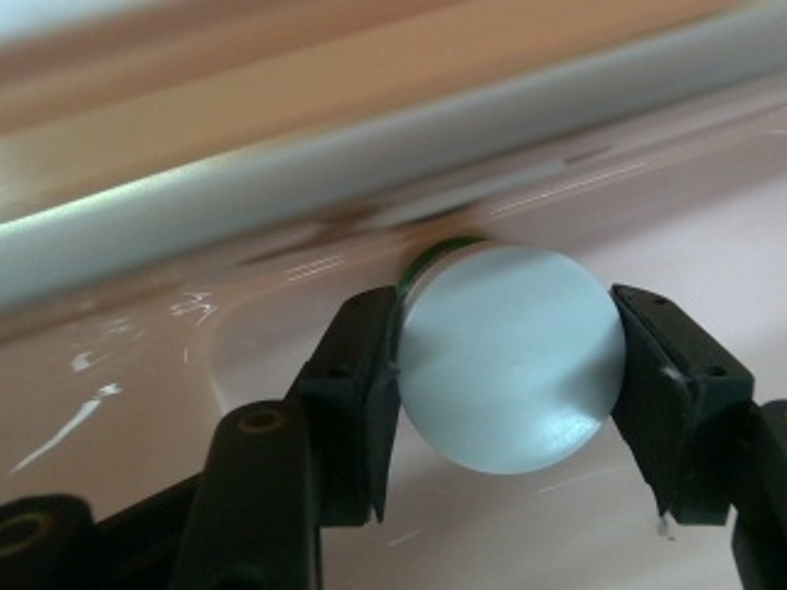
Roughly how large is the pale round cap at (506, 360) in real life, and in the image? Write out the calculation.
Real span ≈ 3.9 cm
Opposite edges: (494, 473), (519, 246)
Span in pixels = √((519 − 494)² + (473 − 246)²) = 228 px
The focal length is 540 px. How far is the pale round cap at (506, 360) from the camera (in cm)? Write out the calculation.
Depth = focal length × real span ÷ span in pixels = 540 × 3.9 ÷ 228 = 9.2 cm
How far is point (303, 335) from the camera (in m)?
0.145
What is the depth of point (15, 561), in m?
0.050
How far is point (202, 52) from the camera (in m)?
0.130
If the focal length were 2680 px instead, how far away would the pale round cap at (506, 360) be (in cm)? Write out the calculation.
Depth = focal length × real span ÷ span in pixels = 2680 × 3.9 ÷ 228 = 45.8 cm
